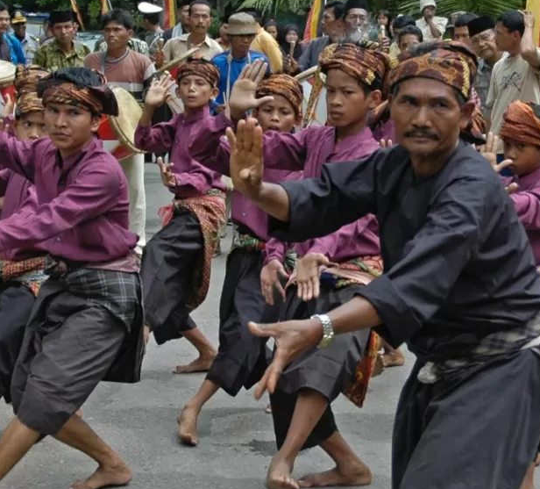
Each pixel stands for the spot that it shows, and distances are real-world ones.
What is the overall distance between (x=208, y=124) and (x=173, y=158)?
1.18 metres

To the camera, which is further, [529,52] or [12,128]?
[529,52]

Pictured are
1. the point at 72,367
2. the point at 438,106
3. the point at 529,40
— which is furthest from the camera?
the point at 529,40

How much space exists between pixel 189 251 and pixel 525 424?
10.9 feet

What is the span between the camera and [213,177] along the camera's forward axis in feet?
21.6

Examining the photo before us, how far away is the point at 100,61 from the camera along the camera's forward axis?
9.90m

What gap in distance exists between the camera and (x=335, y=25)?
12.3 meters

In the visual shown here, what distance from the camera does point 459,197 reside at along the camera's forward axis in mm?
3144

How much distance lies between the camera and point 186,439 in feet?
18.3

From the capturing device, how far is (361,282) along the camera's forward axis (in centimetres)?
490

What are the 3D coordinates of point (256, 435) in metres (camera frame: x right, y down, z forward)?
(-0.07, 0.94, 5.76)

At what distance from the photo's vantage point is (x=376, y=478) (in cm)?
514

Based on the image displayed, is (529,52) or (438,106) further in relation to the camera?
(529,52)

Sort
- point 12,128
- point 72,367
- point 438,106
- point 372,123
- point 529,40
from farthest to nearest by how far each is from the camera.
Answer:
point 529,40 > point 12,128 > point 372,123 > point 72,367 > point 438,106

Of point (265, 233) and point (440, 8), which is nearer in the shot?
point (265, 233)

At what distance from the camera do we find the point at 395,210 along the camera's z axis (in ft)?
11.3

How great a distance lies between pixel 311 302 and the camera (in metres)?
4.97

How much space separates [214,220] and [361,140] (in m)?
1.66

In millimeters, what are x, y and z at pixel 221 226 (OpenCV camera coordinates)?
(-272, -103, 6553)

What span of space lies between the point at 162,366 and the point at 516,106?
2.95 m

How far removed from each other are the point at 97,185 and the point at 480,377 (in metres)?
2.01

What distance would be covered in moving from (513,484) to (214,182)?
362 centimetres

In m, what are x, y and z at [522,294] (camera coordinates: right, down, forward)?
(0.72, 0.14, 3.31)
